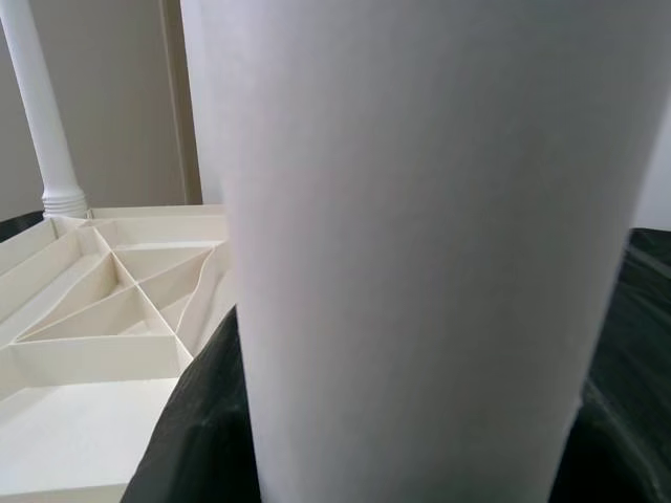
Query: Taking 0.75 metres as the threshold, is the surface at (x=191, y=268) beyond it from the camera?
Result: No.
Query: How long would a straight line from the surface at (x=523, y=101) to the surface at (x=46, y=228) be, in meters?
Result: 0.566 metres.
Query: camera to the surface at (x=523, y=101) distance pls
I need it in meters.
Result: 0.043 metres.
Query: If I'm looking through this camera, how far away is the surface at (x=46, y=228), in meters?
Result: 0.486 metres.
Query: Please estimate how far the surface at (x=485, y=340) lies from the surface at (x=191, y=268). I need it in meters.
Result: 0.383 metres.
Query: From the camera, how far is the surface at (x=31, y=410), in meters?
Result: 0.263 metres.
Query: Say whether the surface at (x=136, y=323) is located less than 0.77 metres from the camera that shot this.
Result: Yes.
